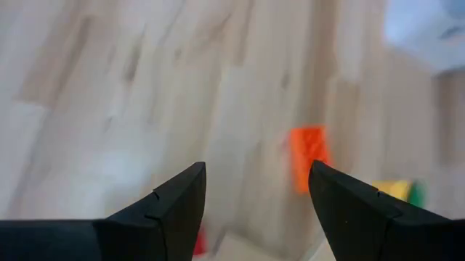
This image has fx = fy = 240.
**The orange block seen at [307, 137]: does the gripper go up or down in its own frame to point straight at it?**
It's down.

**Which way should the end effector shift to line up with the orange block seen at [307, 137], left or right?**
Right, that's it.

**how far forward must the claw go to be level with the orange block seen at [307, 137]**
Approx. 126 mm.

